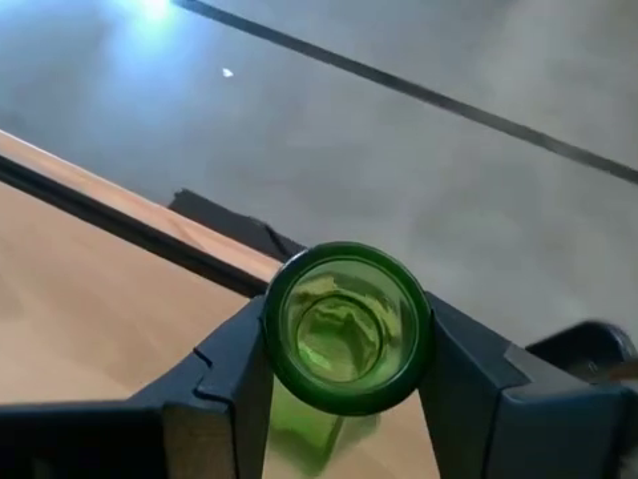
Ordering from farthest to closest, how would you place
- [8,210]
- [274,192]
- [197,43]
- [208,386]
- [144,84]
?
[197,43] > [144,84] > [274,192] > [8,210] > [208,386]

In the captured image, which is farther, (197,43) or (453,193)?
(197,43)

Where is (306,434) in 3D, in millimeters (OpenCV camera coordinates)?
(-7, 99, 219)

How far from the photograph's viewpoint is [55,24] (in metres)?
1.66

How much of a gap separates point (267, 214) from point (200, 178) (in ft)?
0.84

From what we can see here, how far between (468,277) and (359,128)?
0.65 metres

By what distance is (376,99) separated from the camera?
166.3cm

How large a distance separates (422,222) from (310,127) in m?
0.52

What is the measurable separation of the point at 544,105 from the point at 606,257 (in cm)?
68.1

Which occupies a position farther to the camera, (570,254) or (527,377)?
(570,254)

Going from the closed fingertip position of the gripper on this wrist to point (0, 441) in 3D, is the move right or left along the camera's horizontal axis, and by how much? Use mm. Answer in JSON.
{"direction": "left", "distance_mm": 32}

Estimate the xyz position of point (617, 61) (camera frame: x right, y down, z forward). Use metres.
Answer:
(1.329, -0.793, 1.974)

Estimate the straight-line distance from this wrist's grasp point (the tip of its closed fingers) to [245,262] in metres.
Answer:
0.18

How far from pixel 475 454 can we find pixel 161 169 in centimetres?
143.9

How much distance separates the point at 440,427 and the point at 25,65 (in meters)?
1.94

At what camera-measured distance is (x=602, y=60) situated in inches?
77.42

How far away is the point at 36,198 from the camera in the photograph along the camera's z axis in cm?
26.4

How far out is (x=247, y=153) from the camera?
57.27 inches

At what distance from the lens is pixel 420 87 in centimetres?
172.9

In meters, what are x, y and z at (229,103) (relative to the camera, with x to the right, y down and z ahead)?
(-0.328, -0.496, 1.557)

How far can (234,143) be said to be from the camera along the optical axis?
1.47m

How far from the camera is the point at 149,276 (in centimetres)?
24.9

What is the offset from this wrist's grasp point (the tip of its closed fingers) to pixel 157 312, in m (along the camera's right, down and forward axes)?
(-0.097, 0.022, 0.130)

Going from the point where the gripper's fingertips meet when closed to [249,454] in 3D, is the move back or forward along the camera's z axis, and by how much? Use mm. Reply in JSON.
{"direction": "back", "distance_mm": 38}

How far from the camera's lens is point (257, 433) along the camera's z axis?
0.08 m

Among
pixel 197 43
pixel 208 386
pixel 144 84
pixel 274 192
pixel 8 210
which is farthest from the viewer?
pixel 197 43

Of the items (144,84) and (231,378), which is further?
(144,84)
